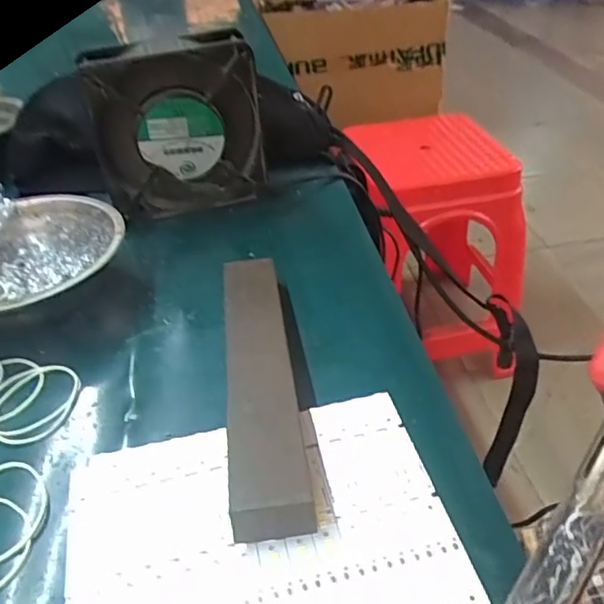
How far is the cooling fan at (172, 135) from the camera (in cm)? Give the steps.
Endpoints: (159, 40), (192, 212)
True size ≈ 12.6 cm
Apparent size = √((192 - 159)² + (212 - 40)²) = 175 px
Focal length ≈ 590 px
Depth = focal length × true size / apparent size = 590 × 12.6 / 175 = 42.5 cm
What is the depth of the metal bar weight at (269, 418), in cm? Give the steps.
Endpoints: (239, 261), (277, 539)
True size ≈ 14.0 cm
Apparent size = √((277 - 239)² + (539 - 261)²) = 281 px
Depth = focal length × true size / apparent size = 590 × 14.0 / 281 = 29.4 cm
